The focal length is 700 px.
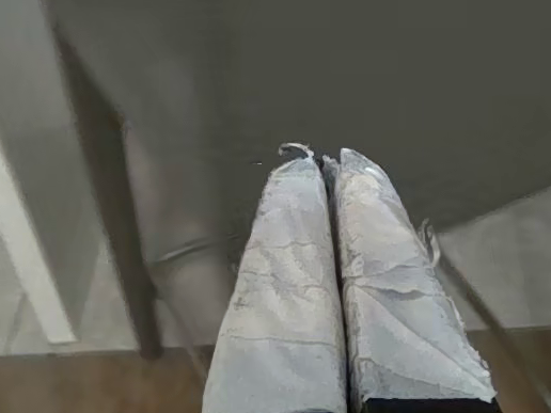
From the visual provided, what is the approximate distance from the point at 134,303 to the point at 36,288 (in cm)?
13.6

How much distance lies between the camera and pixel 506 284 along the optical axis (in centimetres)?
100.3

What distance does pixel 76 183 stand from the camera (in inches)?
39.45

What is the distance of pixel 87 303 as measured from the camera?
3.333 ft

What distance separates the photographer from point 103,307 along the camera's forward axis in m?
1.011

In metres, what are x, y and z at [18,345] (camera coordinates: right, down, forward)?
(-0.360, 0.195, 0.965)

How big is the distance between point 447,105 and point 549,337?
28.97 inches

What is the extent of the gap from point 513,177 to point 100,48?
0.870 ft

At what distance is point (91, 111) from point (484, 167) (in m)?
0.418

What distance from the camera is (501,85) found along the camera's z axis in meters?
0.299

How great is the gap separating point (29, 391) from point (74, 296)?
13.8 centimetres

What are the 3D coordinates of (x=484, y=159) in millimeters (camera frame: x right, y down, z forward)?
(96, -22, 323)

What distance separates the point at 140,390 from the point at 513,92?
724mm

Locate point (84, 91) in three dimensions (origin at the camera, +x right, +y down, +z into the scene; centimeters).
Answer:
(-17.1, -10.3, 62.1)

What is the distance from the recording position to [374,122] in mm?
285

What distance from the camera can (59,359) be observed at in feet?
3.099

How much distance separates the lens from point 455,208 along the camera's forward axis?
335mm

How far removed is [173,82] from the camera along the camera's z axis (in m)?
0.406
